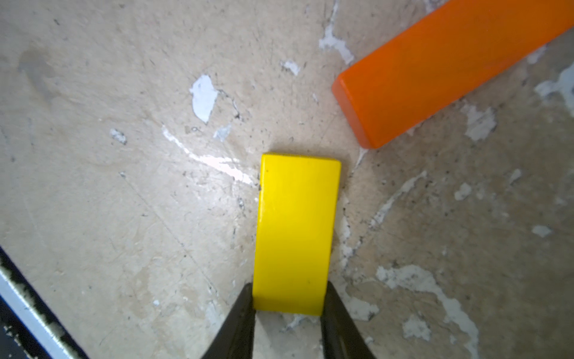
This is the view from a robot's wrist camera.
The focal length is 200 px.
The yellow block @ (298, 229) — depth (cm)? 8.1cm
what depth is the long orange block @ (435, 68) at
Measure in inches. 2.7in
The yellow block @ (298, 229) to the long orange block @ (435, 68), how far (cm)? 7.3cm
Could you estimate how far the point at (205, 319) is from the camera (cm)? 10.2cm
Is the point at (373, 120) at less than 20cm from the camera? yes
